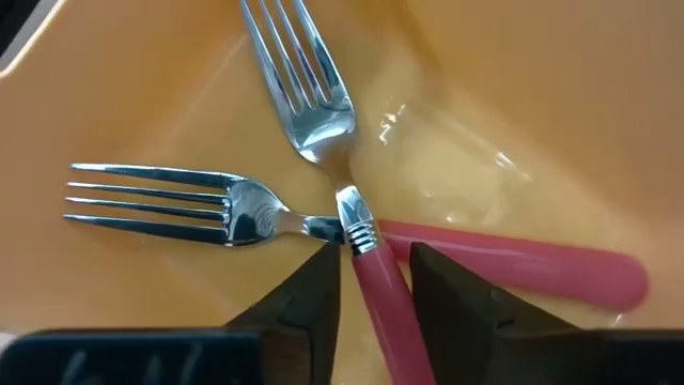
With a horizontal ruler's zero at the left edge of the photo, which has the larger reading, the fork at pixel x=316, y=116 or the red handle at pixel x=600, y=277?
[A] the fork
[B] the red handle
B
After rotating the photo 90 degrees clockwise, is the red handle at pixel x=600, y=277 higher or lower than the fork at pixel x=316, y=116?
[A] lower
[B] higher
A
